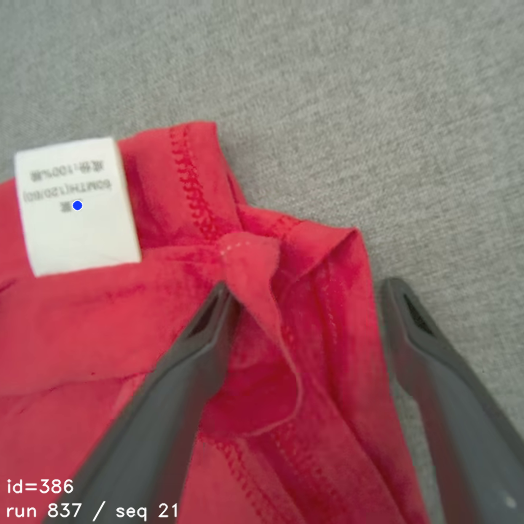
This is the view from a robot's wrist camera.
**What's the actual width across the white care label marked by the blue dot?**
29 millimeters wide.

